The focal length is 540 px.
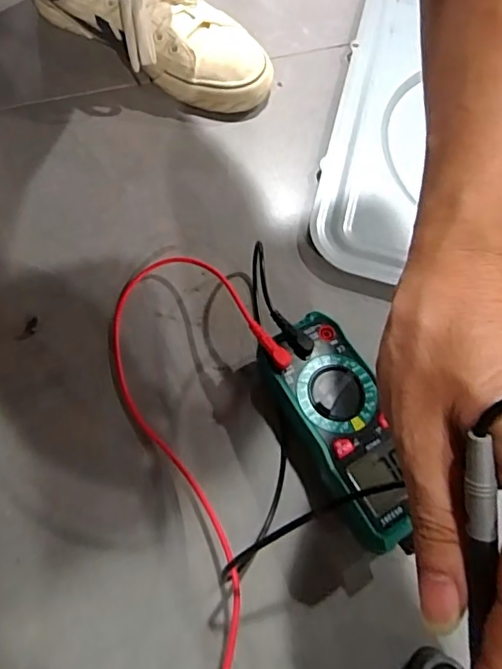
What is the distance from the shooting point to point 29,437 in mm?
382

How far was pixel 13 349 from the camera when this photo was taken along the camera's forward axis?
0.40 m

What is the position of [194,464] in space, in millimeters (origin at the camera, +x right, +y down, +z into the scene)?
(-39, 83, 386)

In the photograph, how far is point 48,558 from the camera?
36.4cm

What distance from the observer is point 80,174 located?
0.45 m

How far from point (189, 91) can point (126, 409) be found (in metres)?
0.28

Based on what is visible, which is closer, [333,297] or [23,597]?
[23,597]

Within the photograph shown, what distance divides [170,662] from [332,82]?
46.4cm

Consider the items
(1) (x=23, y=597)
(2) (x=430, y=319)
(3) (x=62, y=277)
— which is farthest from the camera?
(3) (x=62, y=277)

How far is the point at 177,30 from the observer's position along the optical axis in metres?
0.44

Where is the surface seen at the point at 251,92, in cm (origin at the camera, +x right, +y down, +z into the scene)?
(0.1, -21.6, 45.3)

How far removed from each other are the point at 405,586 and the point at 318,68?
428 mm

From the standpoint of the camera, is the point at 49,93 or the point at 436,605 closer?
the point at 436,605

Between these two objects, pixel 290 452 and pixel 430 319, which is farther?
pixel 290 452

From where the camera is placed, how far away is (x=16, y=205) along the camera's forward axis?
0.43 m

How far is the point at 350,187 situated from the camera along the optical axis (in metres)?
0.45

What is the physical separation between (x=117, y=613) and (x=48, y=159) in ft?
1.12

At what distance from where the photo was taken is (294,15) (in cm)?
51.9

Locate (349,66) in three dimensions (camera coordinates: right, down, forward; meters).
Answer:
(0.096, -0.260, 0.493)

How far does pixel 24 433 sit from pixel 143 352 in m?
0.10

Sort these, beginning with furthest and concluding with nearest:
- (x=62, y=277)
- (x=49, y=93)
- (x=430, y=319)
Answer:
(x=49, y=93)
(x=62, y=277)
(x=430, y=319)

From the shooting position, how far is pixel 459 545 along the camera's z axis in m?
0.20

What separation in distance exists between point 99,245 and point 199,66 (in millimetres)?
182
